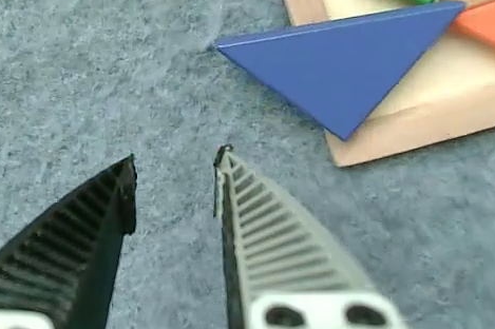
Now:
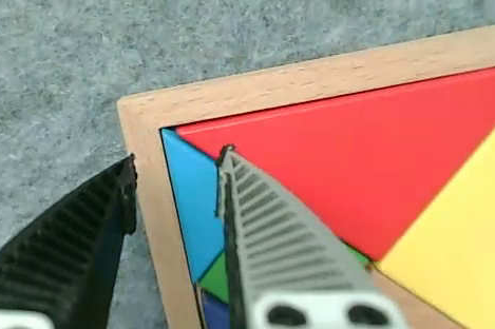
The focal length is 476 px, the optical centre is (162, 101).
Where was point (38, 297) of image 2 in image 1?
on the gripper
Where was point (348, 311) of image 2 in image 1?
on the gripper
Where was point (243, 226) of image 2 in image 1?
on the gripper
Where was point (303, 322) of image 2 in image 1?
on the gripper
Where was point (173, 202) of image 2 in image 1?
out of view
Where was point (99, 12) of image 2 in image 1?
out of view
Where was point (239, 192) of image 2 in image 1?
on the gripper
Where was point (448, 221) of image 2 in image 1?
out of view
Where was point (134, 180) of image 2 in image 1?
on the gripper
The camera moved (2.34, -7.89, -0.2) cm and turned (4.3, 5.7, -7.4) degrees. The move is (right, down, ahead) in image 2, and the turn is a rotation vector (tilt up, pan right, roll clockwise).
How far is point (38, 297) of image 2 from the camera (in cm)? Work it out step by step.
Match in image 1: it moves with the camera, so can't triangulate
Estimated depth ≈ 8.3 cm
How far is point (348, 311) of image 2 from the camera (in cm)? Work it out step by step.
Match in image 1: it moves with the camera, so can't triangulate
Estimated depth ≈ 7.6 cm
